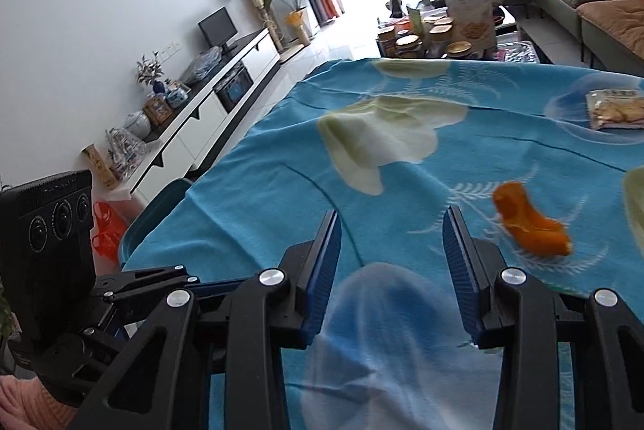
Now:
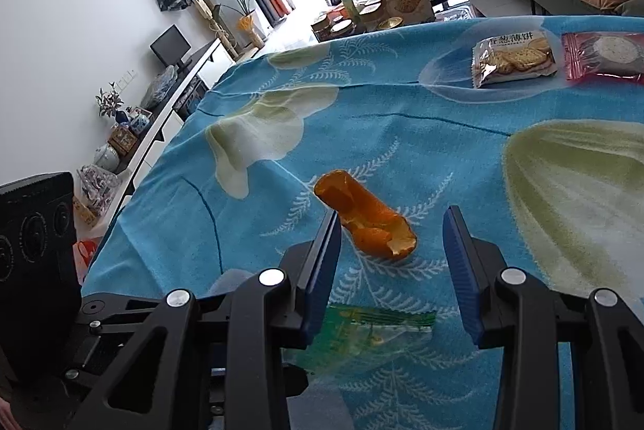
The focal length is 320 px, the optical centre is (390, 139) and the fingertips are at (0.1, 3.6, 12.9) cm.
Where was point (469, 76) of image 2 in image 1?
[587, 118]
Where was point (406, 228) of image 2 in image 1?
[564, 234]
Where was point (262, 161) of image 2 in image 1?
[401, 163]
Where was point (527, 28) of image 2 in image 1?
[629, 86]
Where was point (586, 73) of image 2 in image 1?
out of view
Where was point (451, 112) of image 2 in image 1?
[577, 146]
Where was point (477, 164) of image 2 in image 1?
[604, 190]
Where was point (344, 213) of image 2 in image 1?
[508, 218]
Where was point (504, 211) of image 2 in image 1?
[625, 226]
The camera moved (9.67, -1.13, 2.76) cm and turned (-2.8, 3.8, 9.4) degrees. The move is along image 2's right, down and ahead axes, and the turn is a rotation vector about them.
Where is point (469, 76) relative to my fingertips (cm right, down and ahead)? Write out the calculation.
Same point in image 1: (587, 118)
Lens distortion: too large to triangulate
Depth by eye ≈ 23.6 cm
Right of the camera ≈ 6.0 cm
Down from the camera ≈ -4.9 cm
Offset = (right, down, depth) - fingertips = (6.0, -4.9, 23.6) - (0.1, 3.6, 12.9) = (5.9, -8.5, 10.7) cm
Would closing now pinch that exact spot? no
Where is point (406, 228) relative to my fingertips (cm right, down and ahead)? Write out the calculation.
Same point in image 1: (564, 234)
Lens distortion: too large to triangulate
Depth by eye ≈ 15.3 cm
Right of the camera = (x - centre x) * depth / focal length = (406 - 390) * 15.3 / 320 = 0.8 cm
Down from the camera = (y - centre y) * depth / focal length = (228 - 139) * 15.3 / 320 = 4.3 cm
Offset = (right, down, depth) - fingertips = (0.8, 4.3, 15.3) - (0.1, 3.6, 12.9) = (0.7, 0.7, 2.4) cm
Would closing now pinch that exact spot? no
